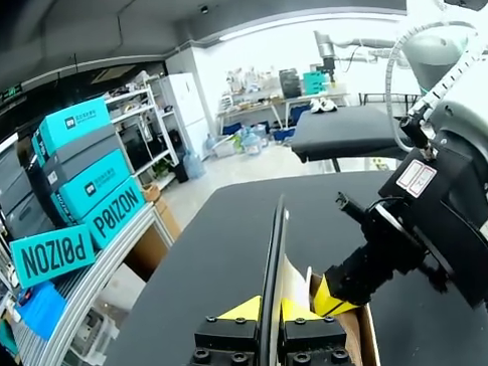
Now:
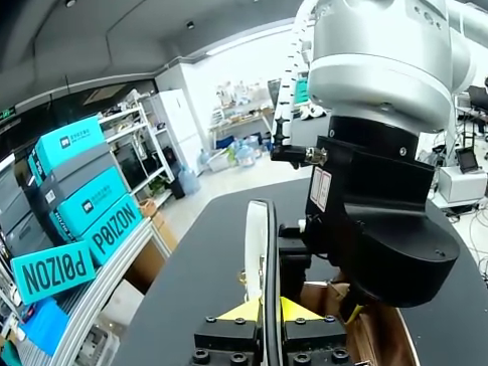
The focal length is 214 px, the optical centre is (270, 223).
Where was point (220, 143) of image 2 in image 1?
[227, 129]
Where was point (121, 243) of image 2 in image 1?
[122, 228]
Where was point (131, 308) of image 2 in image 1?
[129, 292]
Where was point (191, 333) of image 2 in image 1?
[192, 332]
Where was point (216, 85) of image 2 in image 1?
[227, 71]
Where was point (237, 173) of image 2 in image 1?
[243, 160]
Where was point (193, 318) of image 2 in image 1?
[194, 313]
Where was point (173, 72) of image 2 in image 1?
[184, 56]
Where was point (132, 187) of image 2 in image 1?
[136, 169]
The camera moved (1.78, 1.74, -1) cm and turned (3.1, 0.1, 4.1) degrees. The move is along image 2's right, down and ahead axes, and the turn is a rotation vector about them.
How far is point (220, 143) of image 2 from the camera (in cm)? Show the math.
Same point in image 1: (227, 129)
Lens distortion: too large to triangulate
Estimated depth ≈ 461.6 cm
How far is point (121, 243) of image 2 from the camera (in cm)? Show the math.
Same point in image 1: (122, 228)
Lens distortion: too large to triangulate
Estimated depth ≈ 77.7 cm
